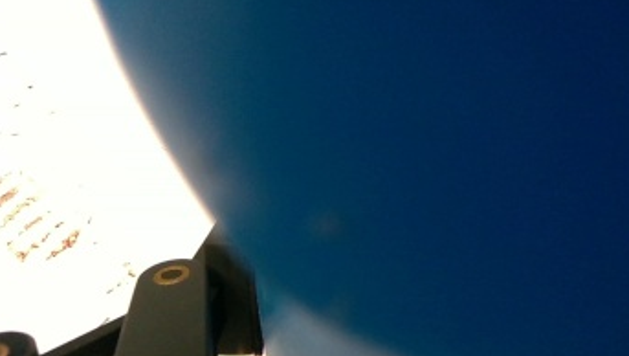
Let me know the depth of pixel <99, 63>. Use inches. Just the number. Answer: 10.4
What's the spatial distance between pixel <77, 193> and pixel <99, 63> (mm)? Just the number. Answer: 110
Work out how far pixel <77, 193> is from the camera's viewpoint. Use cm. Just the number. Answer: 19.6
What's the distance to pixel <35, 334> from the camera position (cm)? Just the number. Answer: 15.3
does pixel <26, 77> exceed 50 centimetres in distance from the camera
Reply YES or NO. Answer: NO
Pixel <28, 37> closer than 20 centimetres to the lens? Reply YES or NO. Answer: NO
